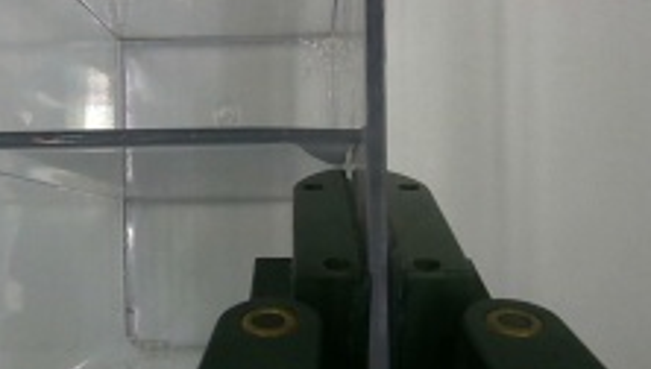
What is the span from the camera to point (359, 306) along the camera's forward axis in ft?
0.26

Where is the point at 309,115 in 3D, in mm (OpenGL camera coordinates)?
(-4, 18, -174)

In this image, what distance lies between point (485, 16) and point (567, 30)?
22 millimetres

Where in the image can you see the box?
(98, 194)

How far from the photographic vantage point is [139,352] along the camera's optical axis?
0.18 metres

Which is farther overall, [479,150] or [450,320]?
[479,150]

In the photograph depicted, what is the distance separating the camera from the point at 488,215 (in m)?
0.17

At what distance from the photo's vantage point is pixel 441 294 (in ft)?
0.26

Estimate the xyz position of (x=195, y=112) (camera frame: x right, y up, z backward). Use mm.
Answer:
(-36, 19, -175)

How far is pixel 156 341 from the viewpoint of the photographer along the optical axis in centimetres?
17.7

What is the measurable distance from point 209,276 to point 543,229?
0.09m

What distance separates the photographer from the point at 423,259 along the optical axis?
0.09m

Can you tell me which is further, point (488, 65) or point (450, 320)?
point (488, 65)

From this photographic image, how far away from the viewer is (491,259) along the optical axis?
17.1 centimetres

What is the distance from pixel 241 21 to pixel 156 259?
0.229 ft

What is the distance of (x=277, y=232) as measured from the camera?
17.5cm

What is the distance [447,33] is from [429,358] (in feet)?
0.38
